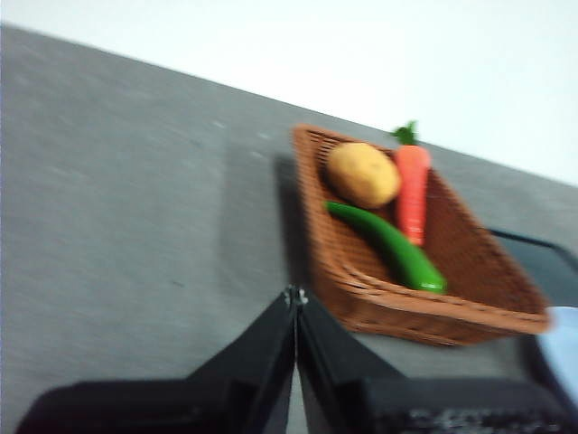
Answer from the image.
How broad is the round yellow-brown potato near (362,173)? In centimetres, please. 8.7 cm
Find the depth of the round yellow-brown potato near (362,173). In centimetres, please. 43.1 cm
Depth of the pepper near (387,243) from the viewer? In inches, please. 14.7 in
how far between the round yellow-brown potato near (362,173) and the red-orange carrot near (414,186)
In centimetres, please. 6.5 cm
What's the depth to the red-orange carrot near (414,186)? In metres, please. 0.453 m
